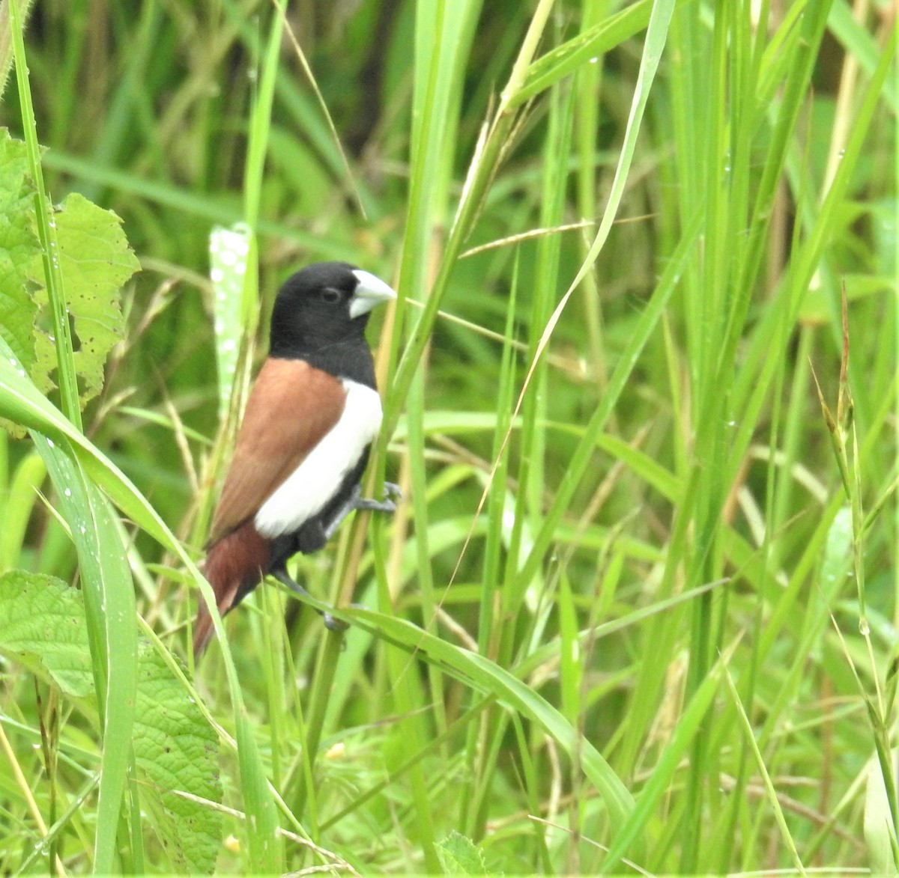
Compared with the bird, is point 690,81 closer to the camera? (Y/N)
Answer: Y.
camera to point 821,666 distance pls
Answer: About 20.1 inches.
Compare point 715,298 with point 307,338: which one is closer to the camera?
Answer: Point 715,298.
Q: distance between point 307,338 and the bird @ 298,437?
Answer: About 1.6 inches.
